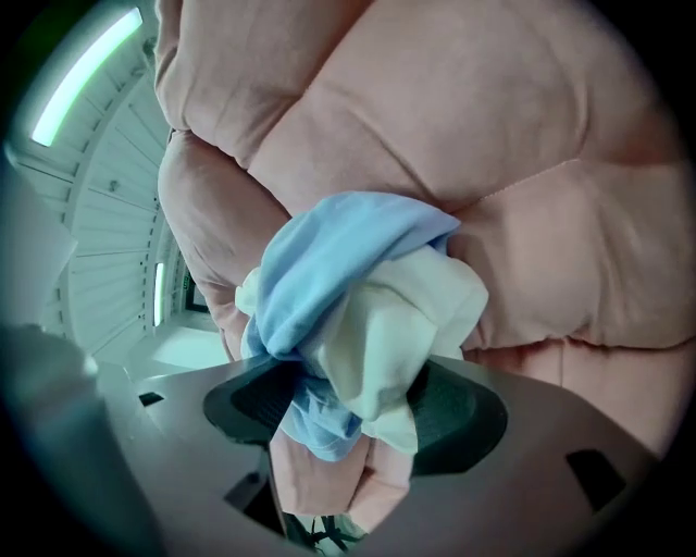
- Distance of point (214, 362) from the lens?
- 236.9 cm.
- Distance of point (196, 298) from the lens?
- 364.7 cm.
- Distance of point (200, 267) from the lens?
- 17.2 cm.
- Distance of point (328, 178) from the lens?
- 11.9 cm.
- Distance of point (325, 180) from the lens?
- 12.0 cm.
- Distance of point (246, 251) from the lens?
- 16.8 cm.
